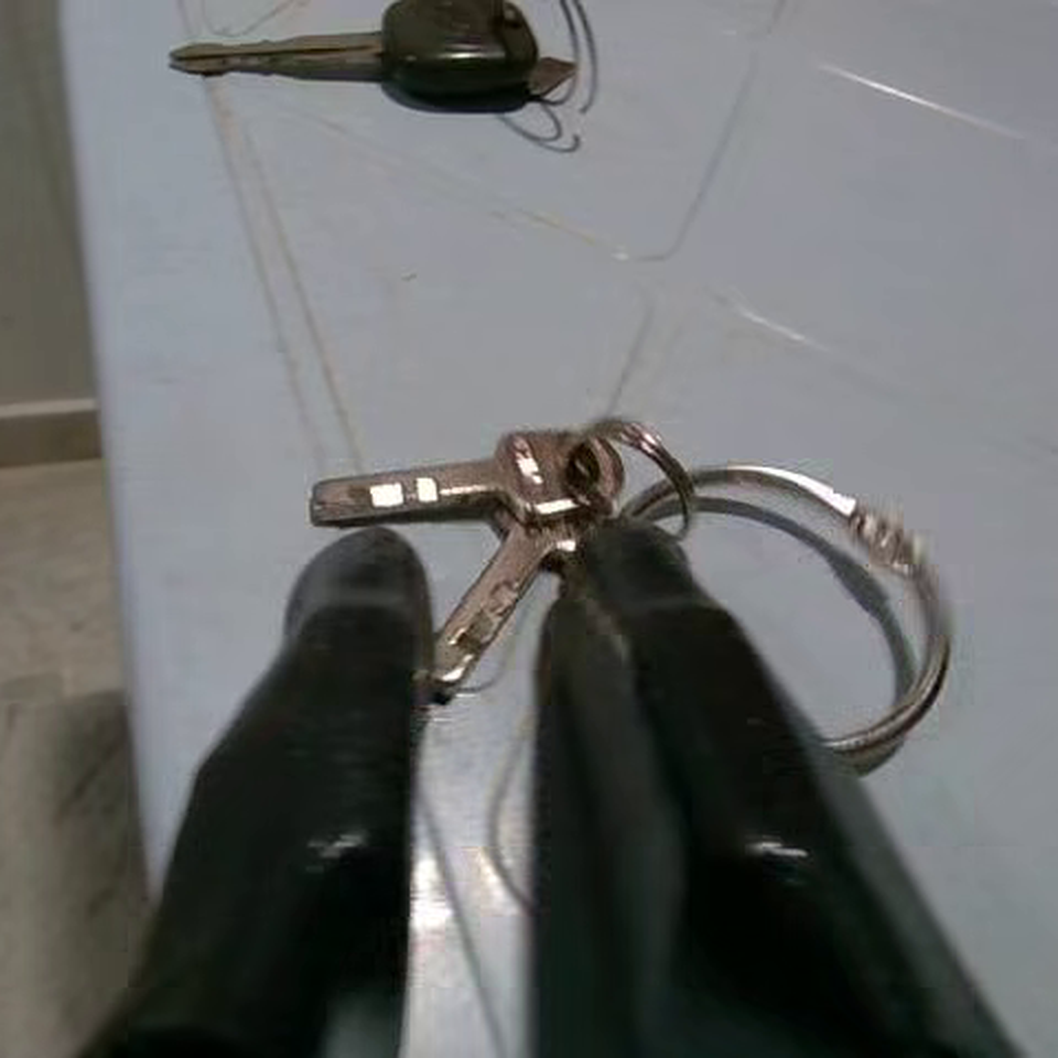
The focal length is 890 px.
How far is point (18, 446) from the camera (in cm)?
96.7
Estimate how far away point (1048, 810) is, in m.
0.097
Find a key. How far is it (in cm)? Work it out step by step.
Pixel: (446, 49)
Edge pixels: (177, 49), (536, 49)
Apparent span = 536 - 177 = 359 px
Physical span ≈ 7.4 cm
Depth = focal length * physical span / apparent span = 890 * 7.4 / 359 = 18.3 cm
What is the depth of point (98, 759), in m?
0.812
